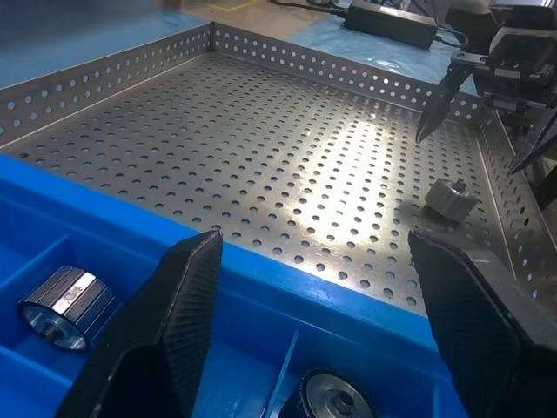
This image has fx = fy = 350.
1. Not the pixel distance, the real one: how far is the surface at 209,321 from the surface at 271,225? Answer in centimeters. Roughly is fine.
16 centimeters
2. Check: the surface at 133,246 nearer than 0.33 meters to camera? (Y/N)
Y
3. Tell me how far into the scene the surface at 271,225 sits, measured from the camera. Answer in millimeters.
244 millimeters
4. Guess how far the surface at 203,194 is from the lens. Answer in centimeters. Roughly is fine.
25 centimeters
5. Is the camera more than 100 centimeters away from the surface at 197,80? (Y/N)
N
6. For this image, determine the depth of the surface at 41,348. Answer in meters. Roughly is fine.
0.15 meters
